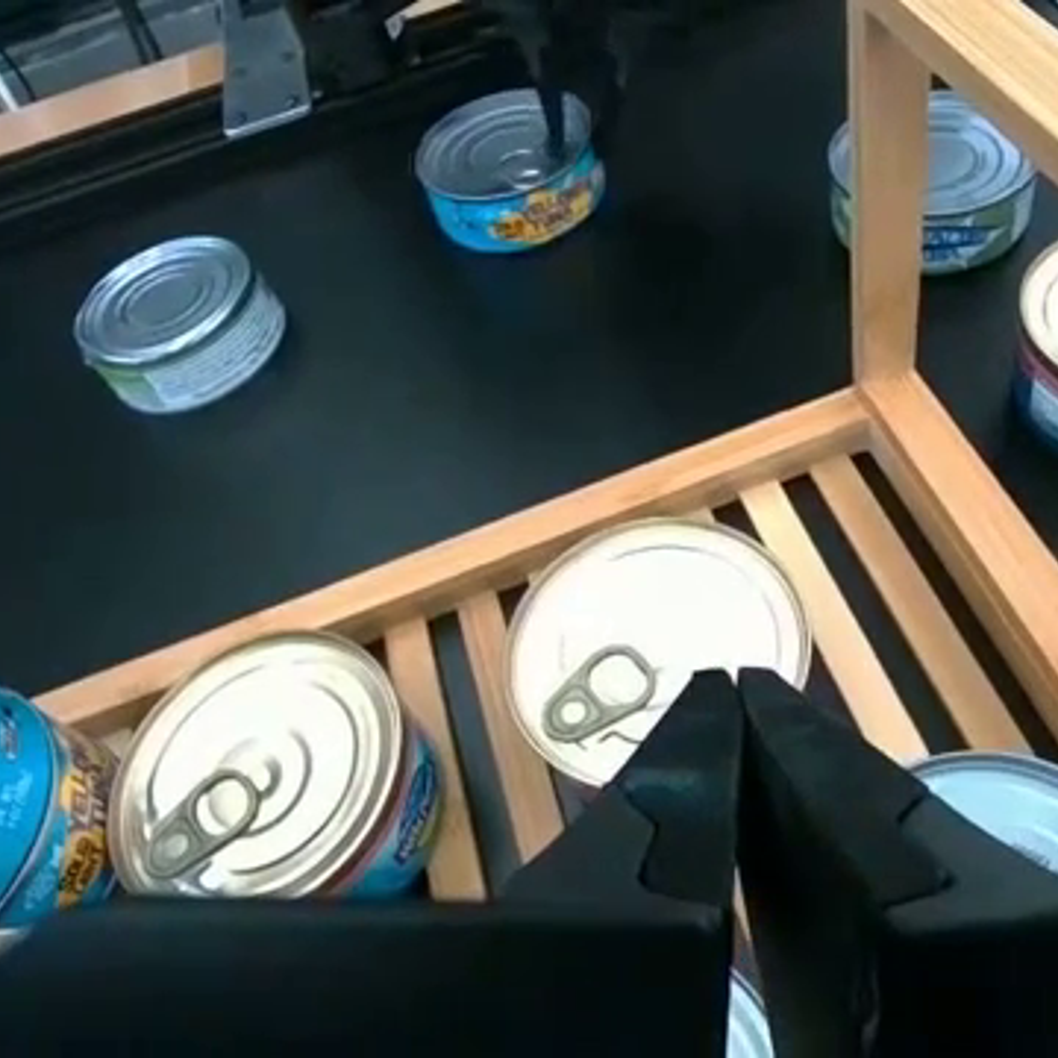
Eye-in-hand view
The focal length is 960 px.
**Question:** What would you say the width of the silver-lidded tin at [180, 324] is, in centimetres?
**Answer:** Around 8.1 centimetres

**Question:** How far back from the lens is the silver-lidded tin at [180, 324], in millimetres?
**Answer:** Around 406 millimetres

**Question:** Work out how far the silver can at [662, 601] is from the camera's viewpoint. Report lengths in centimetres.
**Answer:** Around 27.2 centimetres

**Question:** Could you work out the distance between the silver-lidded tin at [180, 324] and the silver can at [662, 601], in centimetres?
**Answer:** Around 26.9 centimetres

